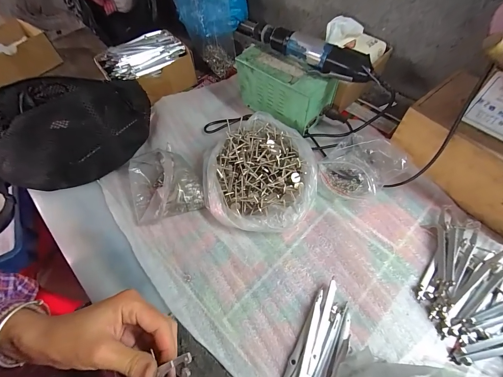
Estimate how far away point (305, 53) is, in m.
0.40
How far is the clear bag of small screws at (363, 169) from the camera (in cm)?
41.2
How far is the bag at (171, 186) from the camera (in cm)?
40.8
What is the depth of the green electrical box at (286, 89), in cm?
47.0
